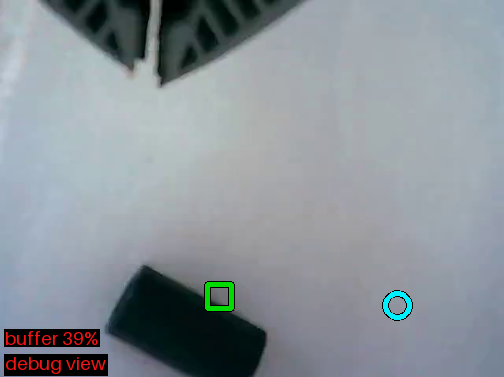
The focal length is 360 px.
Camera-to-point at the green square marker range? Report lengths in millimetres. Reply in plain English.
230 millimeters from the camera.
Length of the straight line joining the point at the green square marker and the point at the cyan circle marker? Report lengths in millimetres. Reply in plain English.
approx 109 millimeters
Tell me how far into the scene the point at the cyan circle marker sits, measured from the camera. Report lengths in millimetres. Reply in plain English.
Approximately 217 millimeters.
